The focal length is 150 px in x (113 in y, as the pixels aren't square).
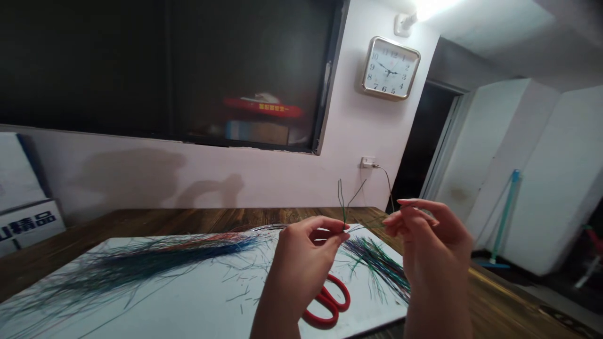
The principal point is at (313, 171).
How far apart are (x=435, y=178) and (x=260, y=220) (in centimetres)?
172.6

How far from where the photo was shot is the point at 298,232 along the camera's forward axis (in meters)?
0.150

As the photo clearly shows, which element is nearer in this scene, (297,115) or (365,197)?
(297,115)

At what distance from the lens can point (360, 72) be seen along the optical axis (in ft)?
2.169

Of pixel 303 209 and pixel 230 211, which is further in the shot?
pixel 303 209

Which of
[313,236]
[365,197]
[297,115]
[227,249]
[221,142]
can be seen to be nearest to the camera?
[313,236]

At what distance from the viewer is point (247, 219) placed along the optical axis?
2.000ft

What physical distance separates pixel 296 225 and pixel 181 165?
0.697 metres

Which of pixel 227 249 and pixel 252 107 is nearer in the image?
pixel 227 249

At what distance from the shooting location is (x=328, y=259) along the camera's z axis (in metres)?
0.144

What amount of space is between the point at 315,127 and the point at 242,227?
0.657m

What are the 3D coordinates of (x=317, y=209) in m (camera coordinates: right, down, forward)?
(0.023, 0.267, 0.778)

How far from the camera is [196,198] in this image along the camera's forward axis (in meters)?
0.659

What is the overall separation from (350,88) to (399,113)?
324mm

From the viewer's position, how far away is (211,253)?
38.3 cm

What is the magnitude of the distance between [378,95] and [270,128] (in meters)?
0.565

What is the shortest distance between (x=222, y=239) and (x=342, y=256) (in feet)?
1.161

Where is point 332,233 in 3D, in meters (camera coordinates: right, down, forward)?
(0.025, 0.107, 0.192)

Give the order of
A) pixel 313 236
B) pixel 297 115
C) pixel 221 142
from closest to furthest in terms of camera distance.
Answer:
pixel 313 236
pixel 221 142
pixel 297 115

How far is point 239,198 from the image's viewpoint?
698 mm

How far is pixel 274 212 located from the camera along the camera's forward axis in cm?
71.5

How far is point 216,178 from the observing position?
65.5 cm

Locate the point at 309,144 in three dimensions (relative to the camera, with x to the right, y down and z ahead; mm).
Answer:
(-17, -185, 766)
